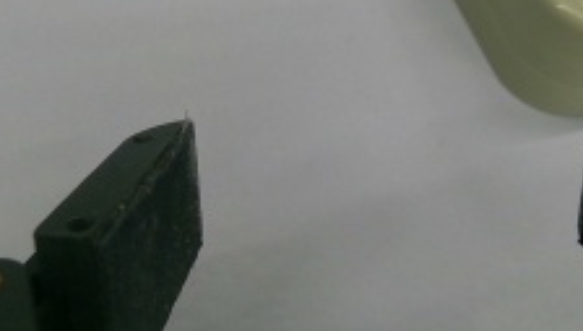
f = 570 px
From this vantage point, how far off is the dish @ [566, 50]? No need to be exact. Tell me briefly.
6 inches.
I want to know how far the point at [326, 118] is from the camera. No need to be exact. Tell me briefly.
Looks like 6 inches.
depth from camera for the point at [404, 217]
No need to be exact. Tell me briefly.
Roughly 6 inches from the viewpoint.
Need depth of the point at [553, 16] from the camera. No need to be exact. Tell me briefly.
Looks like 5 inches.
